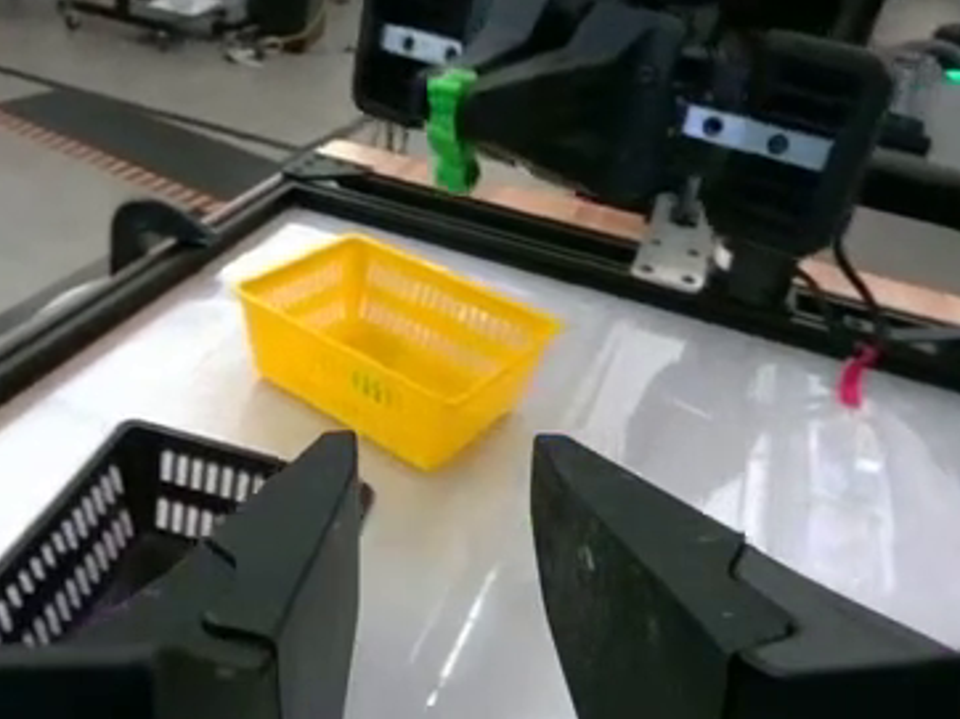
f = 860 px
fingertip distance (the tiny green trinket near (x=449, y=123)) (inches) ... 5.7
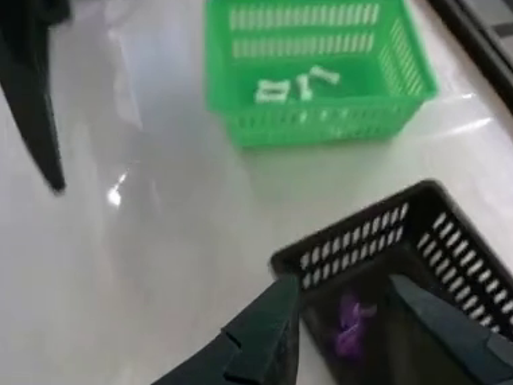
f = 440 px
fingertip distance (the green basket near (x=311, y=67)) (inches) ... 11.6
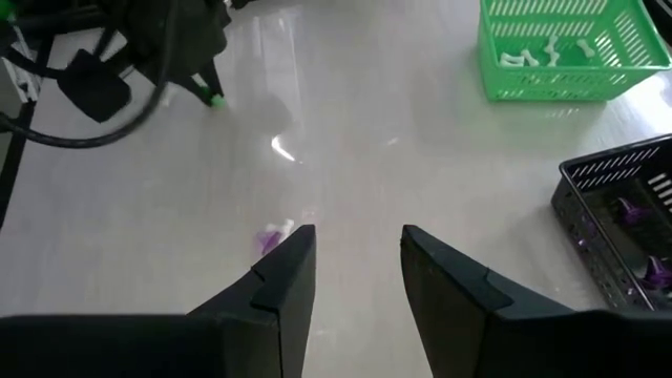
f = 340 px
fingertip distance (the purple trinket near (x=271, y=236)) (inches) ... 8.1
